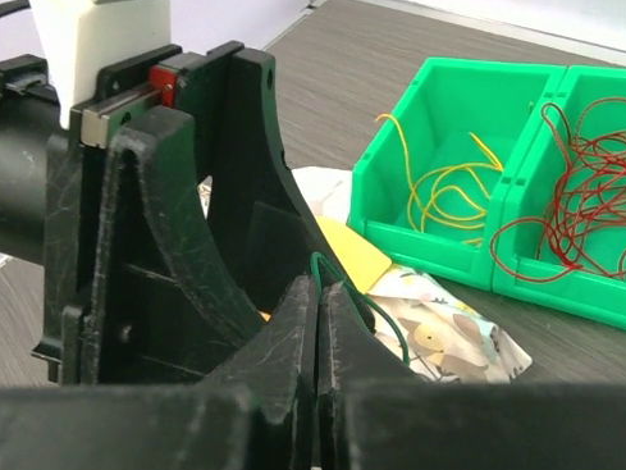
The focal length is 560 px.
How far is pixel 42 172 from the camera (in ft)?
0.53

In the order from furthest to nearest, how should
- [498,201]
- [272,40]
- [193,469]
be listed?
1. [272,40]
2. [498,201]
3. [193,469]

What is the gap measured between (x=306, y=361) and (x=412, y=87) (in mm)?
413

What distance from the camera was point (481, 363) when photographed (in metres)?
0.37

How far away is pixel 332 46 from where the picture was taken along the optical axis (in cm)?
69.8

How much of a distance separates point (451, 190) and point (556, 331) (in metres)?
0.15

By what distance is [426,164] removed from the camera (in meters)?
0.50

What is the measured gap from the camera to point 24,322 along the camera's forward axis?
0.58 meters

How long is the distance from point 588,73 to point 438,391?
17.28 inches

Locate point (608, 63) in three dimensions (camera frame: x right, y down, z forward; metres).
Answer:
(0.284, -0.164, 0.516)

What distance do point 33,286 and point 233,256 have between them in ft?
1.60

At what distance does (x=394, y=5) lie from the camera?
2.365 feet

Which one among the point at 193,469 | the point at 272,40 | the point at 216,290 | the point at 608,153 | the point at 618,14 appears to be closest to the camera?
the point at 193,469

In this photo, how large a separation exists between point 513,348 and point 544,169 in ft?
0.42

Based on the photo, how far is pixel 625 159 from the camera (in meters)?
0.42

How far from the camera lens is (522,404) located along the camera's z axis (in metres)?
0.03

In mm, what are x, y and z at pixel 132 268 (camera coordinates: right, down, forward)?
(-47, 9, 145)

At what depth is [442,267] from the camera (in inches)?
15.84

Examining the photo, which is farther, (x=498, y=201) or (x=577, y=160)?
(x=577, y=160)

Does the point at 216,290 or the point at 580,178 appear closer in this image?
the point at 216,290

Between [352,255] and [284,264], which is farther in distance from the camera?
[352,255]

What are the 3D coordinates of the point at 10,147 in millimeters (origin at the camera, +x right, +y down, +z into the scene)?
(-87, -25, 162)

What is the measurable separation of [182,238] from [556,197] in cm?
35.5
